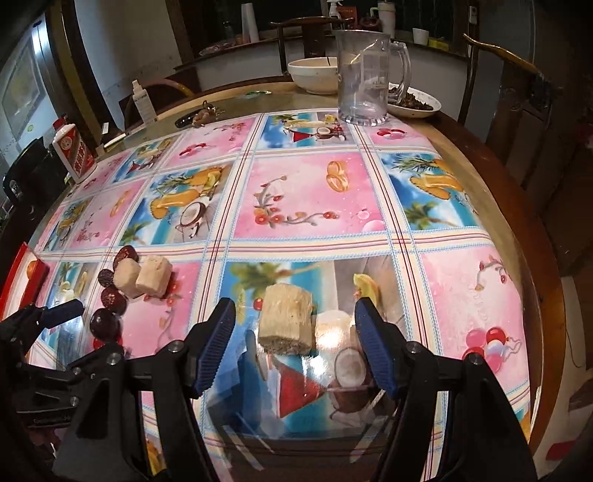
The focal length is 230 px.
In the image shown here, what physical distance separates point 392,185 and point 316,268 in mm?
119

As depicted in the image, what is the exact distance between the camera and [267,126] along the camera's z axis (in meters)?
0.316

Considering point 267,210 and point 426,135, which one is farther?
point 426,135

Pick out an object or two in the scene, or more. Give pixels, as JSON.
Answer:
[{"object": "clear glass mug", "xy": [365, 76]}]

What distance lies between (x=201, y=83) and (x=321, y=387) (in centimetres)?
166.8

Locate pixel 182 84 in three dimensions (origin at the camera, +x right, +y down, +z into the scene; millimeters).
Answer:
(-760, -1085, 1124)

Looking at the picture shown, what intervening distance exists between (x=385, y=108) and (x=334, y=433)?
379 millimetres

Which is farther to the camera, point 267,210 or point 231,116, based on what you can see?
point 231,116

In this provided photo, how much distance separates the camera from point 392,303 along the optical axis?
0.138 m

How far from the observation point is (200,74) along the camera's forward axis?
3.580ft

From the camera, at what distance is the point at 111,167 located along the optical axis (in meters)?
0.352

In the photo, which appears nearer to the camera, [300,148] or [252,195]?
[252,195]

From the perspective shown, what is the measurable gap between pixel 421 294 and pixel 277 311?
0.327ft

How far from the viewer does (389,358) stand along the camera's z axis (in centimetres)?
7.0

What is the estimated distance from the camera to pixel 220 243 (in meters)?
0.186

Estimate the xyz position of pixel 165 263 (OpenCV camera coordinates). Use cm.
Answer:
(-10.2, 1.5, 15.9)

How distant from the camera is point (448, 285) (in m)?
0.137

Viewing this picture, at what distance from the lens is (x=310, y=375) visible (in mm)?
119
